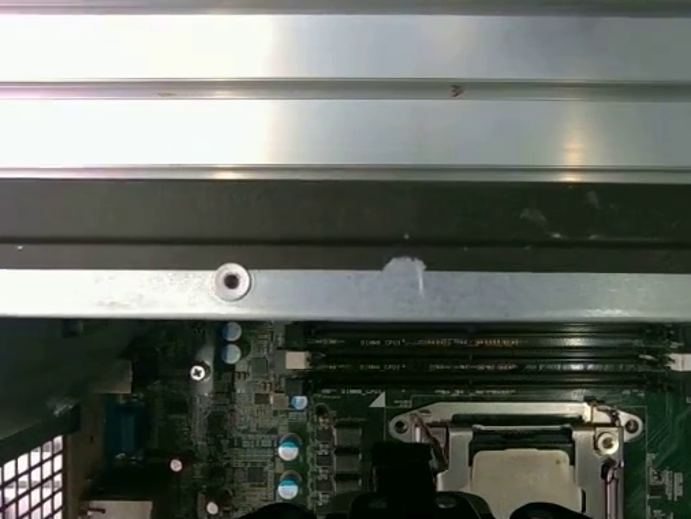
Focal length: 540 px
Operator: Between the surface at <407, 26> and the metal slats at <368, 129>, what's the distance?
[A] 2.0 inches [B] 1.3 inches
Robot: A
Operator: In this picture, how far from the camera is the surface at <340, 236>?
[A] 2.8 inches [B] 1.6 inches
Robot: A
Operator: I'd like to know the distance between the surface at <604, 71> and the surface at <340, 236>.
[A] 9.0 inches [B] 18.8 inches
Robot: A
